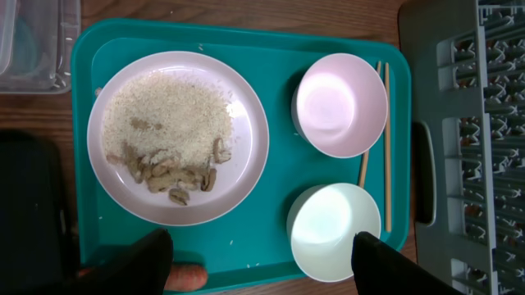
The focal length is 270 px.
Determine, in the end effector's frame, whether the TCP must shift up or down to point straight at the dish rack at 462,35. up
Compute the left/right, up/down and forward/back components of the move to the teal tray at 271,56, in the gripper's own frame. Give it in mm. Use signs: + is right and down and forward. 9, -30, 269
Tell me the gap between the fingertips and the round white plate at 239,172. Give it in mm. 222
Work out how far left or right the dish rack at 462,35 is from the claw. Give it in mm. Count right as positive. 226
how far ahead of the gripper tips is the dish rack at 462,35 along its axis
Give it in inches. 10.1
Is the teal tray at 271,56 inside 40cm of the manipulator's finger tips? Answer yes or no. yes
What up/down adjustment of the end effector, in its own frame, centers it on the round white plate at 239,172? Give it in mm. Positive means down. 92
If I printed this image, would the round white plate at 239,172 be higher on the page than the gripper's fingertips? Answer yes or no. yes
